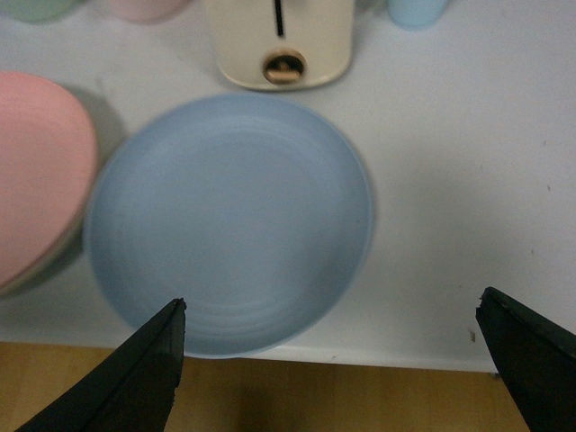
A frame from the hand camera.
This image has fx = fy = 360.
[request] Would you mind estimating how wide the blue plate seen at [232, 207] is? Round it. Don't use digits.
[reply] Twenty-three centimetres.
